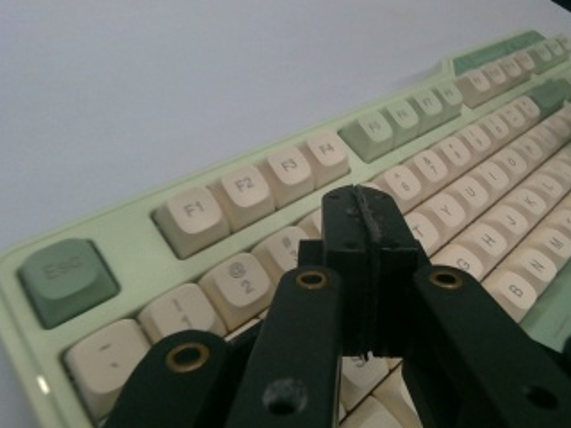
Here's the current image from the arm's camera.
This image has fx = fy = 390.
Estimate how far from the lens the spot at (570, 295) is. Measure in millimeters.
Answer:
I'd say 139 millimeters.
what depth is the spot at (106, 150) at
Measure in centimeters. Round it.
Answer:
I'd estimate 18 centimeters.
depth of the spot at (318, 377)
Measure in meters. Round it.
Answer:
0.05 meters from the camera.
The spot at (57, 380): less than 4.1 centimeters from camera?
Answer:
no
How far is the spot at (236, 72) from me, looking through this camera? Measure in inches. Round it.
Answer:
9 inches.
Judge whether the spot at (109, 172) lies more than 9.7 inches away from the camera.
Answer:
no
